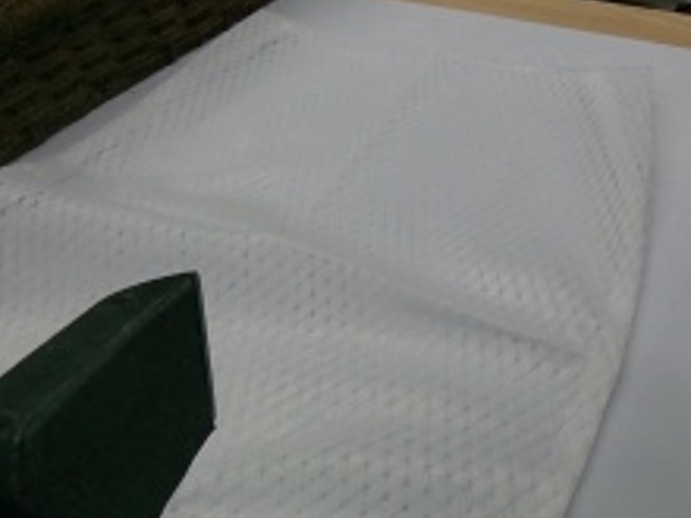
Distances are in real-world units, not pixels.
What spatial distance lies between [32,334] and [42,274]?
2.6 cm

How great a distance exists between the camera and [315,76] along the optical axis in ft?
1.298

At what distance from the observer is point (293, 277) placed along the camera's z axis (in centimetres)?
26.6

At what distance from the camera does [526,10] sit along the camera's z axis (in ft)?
1.568

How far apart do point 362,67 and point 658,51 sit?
0.573ft

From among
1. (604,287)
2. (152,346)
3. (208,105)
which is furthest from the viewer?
(208,105)

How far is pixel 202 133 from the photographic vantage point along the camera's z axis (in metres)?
0.367

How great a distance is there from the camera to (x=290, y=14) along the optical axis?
0.467m

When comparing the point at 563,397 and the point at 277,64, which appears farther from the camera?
the point at 277,64

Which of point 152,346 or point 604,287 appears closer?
point 152,346

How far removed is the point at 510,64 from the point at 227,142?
16.3 centimetres

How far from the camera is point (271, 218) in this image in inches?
11.95

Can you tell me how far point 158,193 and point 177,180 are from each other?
0.039 ft

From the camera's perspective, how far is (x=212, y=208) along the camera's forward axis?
0.314 metres

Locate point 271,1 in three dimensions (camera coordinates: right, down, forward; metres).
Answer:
(-0.049, -0.177, 0.482)

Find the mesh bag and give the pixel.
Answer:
(394,318)

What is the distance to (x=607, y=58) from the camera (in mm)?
378

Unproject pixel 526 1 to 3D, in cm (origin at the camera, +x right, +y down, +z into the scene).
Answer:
(13.4, -19.2, 49.1)
